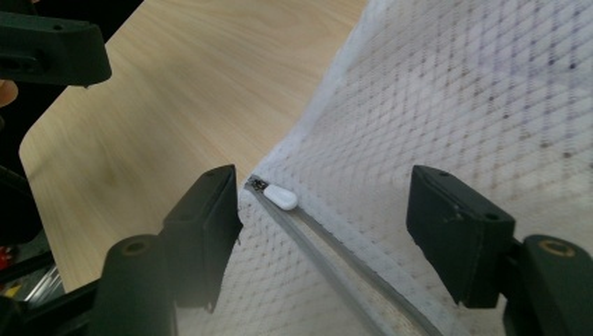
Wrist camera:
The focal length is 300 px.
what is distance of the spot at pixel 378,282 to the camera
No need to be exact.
about 13 centimeters

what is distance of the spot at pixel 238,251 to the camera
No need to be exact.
about 16 centimeters

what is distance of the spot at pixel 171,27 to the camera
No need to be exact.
about 28 centimeters

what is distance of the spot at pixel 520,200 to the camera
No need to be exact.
about 12 centimeters

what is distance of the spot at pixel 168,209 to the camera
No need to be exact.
about 20 centimeters

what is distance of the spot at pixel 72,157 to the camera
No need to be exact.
about 27 centimeters

